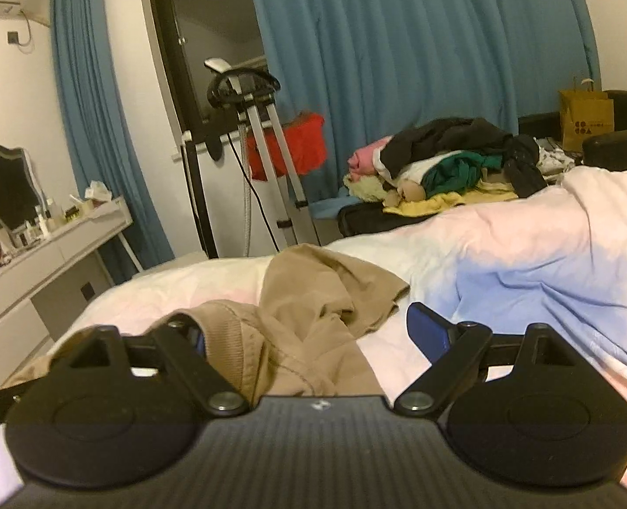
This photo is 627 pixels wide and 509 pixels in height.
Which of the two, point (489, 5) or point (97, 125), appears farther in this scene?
point (97, 125)

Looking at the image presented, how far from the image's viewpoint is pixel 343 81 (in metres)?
1.333

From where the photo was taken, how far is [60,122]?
149.4 centimetres

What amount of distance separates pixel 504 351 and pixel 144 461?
94 millimetres

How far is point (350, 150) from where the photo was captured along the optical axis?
57.35 inches

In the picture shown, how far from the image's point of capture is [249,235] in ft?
5.605

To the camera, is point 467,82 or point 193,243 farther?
point 193,243

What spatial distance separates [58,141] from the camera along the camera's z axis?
1.494 m

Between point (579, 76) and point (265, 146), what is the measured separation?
1.716m

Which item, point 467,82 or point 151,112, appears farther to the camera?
point 151,112

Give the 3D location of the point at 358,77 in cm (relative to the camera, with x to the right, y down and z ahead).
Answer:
(20.2, -80.6, 132.2)

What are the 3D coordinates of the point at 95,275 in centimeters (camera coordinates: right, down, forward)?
(-141.6, 15.5, 176.9)

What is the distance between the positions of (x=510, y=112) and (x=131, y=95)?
211.2cm

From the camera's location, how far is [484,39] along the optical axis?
1.158 metres

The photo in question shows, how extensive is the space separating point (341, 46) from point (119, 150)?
137.9 cm

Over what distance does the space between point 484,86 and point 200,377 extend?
65.04 inches

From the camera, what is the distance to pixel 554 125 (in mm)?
1243

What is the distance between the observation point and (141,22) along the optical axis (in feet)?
4.544

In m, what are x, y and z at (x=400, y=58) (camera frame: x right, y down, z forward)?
(0.399, -0.903, 1.269)

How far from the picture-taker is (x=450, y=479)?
0.133ft

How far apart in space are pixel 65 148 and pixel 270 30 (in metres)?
1.492
